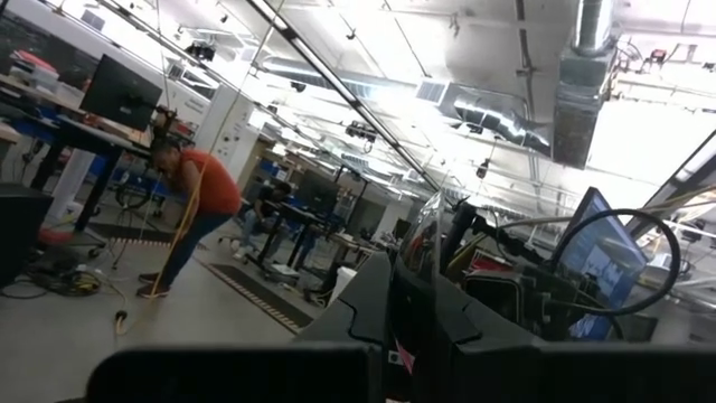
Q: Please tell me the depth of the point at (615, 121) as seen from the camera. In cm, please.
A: Maybe 321.0 cm.
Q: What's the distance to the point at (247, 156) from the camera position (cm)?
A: Looks like 531.8 cm.
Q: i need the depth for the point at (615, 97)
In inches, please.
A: 116.4 in, roughly.
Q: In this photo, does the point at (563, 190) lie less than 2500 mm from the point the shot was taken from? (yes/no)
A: No
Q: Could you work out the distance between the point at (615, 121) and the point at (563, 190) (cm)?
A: Roughly 157.7 cm.
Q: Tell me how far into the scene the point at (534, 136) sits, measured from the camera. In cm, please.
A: Approximately 383.1 cm.
